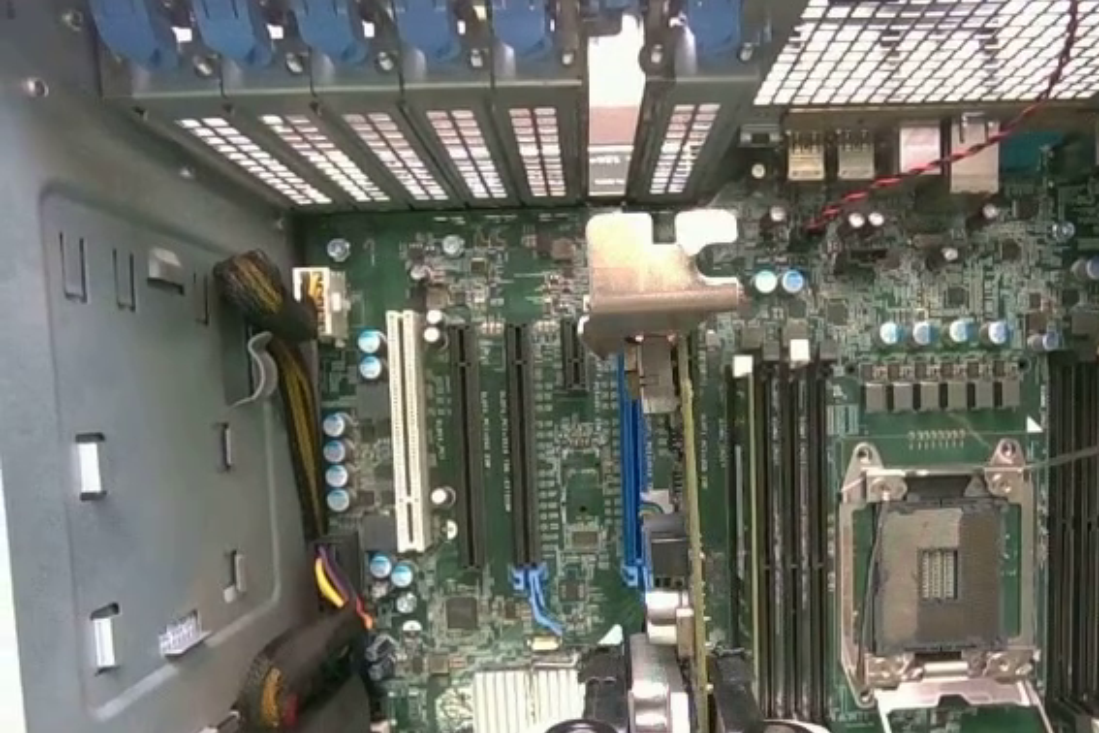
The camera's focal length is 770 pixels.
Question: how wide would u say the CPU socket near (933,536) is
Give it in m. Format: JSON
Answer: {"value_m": 0.077}

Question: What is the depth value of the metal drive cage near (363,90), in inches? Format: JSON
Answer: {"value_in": 6.7}

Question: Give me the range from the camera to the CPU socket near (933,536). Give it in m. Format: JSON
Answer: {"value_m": 0.288}

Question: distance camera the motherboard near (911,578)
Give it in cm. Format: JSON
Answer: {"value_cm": 28.9}

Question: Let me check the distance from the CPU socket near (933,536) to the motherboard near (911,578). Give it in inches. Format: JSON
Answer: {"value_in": 0.7}

